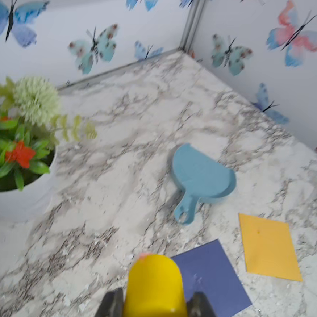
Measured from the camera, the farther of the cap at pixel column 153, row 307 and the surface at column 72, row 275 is the surface at column 72, row 275.
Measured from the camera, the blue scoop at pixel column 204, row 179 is 0.518 meters away.
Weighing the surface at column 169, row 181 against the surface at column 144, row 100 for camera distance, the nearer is the surface at column 169, row 181.
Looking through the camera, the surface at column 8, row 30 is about 0.450 meters away.
